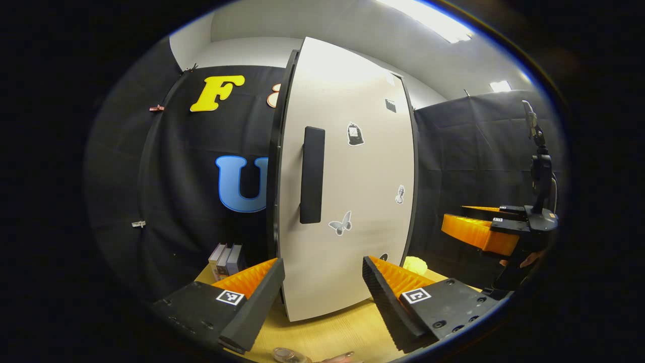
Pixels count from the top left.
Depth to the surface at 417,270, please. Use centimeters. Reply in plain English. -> In camera coordinates, the surface at 417,270 has a depth of 56.9 cm.
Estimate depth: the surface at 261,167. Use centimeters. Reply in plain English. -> Along the camera's viewing axis, the surface at 261,167 is 74.5 cm out.
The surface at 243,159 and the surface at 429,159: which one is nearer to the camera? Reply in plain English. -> Of the surface at 243,159 and the surface at 429,159, the one in front from the camera's view is the surface at 243,159.
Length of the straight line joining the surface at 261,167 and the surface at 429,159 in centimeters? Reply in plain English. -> The surface at 261,167 and the surface at 429,159 are 120.7 cm apart.
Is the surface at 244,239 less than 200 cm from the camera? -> Yes.
